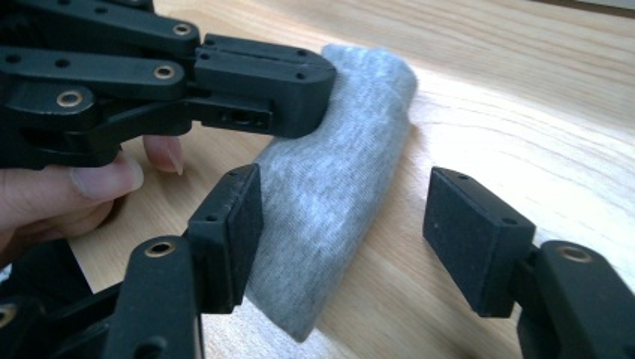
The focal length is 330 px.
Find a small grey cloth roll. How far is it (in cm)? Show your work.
Location: (327, 169)
Edge pixels: (253, 302), (389, 53)
Span in the image = √((389 − 253)² + (302 − 53)²) = 284 px
Real span ≈ 7.9 cm
Depth = focal length × real span ÷ span in the image = 330 × 7.9 ÷ 284 = 9.2 cm
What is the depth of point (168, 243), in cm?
6.1
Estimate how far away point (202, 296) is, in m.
0.06
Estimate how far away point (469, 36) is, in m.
0.13
